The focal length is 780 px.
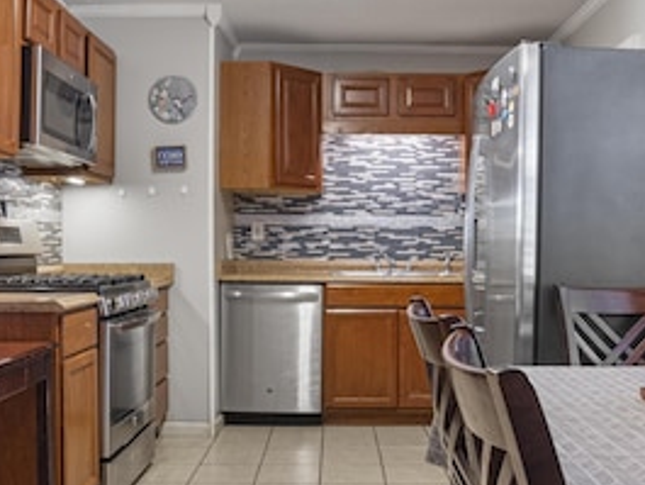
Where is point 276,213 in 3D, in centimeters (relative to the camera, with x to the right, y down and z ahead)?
(-31, -20, 532)

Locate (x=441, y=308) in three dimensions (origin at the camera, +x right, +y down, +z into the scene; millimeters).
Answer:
(732, 403, 4726)

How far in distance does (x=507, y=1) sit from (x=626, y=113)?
1.71 meters

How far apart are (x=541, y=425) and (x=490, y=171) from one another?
246 centimetres

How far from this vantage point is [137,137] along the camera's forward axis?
447 cm

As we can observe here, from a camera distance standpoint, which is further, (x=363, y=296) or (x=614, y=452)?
(x=363, y=296)

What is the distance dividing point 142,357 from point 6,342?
997mm

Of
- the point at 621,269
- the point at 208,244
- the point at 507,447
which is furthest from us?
the point at 208,244

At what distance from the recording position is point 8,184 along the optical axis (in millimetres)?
3799

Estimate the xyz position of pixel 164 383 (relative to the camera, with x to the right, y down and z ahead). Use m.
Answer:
(-0.87, 0.78, 4.29)

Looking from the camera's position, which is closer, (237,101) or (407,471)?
(407,471)

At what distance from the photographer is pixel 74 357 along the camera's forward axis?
9.57 ft

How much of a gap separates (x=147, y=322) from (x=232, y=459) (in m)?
0.84

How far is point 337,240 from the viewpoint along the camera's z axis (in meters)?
5.34

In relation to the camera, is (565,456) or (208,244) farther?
(208,244)

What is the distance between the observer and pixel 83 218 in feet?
14.7

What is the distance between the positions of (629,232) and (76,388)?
212 centimetres

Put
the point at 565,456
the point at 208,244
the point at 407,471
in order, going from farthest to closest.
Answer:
the point at 208,244, the point at 407,471, the point at 565,456

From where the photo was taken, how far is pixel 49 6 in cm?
342

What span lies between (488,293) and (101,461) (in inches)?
67.8

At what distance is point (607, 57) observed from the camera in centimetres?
279

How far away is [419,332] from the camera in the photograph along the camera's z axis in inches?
60.2

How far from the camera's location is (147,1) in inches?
172
